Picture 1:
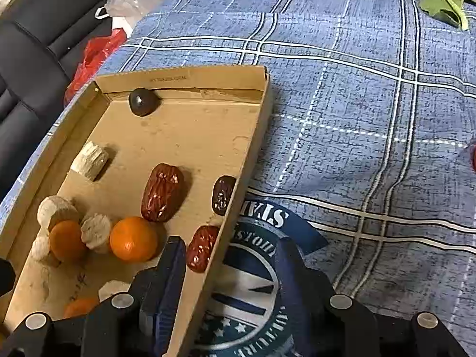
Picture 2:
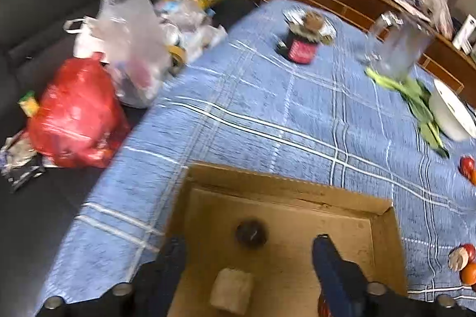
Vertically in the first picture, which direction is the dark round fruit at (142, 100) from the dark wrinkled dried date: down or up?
Up.
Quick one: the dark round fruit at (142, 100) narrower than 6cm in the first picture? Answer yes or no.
Yes.
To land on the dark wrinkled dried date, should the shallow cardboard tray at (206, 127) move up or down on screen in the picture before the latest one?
Down.
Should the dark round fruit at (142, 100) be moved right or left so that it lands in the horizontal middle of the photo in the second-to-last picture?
Right.
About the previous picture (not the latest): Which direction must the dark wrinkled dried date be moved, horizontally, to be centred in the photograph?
Right.
